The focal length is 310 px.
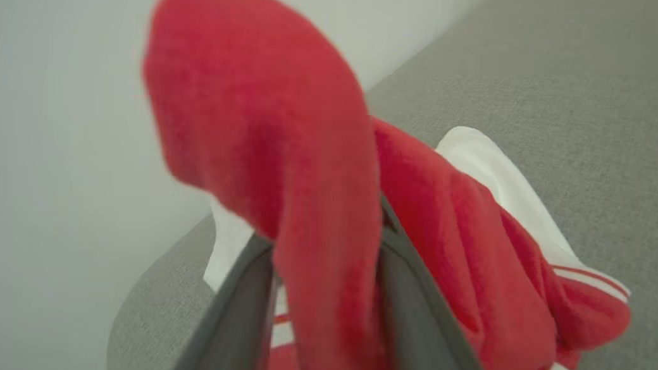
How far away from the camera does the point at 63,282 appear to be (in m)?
0.32

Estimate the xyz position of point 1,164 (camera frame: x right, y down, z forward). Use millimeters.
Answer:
(-274, -17, 237)

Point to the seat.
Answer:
[571, 79]

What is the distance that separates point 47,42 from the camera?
0.731ft

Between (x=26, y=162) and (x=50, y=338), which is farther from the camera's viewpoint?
(x=50, y=338)

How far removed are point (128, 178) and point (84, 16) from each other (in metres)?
0.15

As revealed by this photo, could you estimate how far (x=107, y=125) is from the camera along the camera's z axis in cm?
27.9

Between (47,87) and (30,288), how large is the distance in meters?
0.21

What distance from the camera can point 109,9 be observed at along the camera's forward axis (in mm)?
253

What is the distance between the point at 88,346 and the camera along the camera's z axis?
37.7cm

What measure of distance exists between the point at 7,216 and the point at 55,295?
113 millimetres

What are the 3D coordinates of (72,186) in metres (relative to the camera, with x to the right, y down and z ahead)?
(-0.247, 0.002, 0.283)

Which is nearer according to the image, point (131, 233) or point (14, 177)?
point (14, 177)

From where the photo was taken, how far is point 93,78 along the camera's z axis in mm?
254

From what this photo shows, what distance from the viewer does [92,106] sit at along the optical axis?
0.862 ft

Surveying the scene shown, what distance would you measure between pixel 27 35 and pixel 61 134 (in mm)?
82

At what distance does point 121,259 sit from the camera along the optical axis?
353 mm

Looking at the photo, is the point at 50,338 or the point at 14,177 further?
the point at 50,338
